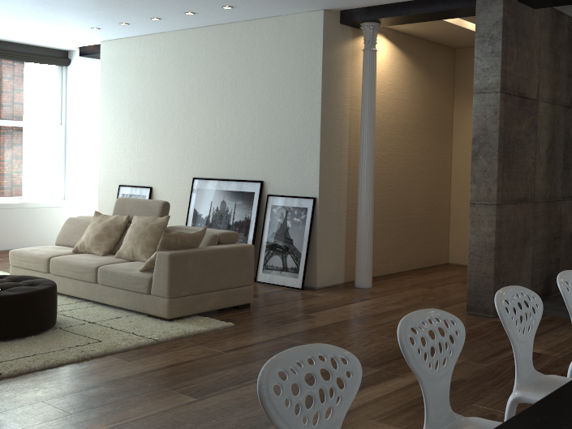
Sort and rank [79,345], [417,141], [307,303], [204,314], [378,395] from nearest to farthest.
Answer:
[378,395]
[79,345]
[204,314]
[307,303]
[417,141]

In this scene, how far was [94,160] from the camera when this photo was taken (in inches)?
450

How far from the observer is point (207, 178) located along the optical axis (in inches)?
349

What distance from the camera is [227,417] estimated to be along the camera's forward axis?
152 inches

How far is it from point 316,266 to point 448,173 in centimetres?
302

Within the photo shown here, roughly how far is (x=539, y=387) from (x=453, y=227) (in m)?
7.01

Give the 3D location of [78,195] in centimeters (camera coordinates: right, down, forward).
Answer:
(-319, -29, 1126)

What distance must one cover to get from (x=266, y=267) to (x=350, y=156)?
1567 millimetres

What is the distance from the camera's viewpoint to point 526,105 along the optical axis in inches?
265

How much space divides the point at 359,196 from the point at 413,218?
5.20 feet

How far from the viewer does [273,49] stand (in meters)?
8.08

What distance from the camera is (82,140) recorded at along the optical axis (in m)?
11.2

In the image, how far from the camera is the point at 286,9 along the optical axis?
7.65 metres

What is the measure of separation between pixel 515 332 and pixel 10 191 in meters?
9.31

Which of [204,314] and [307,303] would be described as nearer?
[204,314]

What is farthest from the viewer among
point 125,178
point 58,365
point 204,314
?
point 125,178

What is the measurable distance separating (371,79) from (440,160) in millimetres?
2339

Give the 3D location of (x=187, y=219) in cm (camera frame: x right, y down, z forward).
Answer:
(-121, 6, 897)

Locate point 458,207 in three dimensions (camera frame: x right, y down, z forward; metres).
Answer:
(2.39, -0.10, 9.83)

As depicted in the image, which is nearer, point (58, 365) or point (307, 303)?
point (58, 365)

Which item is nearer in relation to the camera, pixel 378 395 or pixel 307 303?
pixel 378 395

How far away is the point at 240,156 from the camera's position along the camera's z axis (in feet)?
27.8

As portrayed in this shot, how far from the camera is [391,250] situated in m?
8.85
